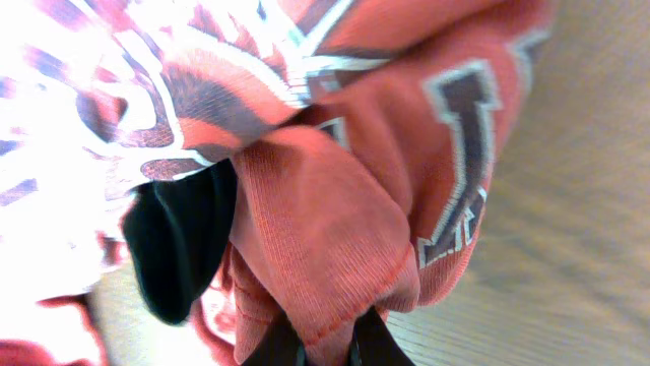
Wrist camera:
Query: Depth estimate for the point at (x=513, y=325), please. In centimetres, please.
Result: 14 cm
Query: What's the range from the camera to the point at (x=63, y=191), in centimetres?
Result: 14 cm
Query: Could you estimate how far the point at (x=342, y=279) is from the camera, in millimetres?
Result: 78 mm
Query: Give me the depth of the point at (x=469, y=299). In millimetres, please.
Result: 141 mm
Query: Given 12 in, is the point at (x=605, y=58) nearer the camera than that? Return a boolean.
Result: true
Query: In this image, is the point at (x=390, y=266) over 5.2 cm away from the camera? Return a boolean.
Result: true
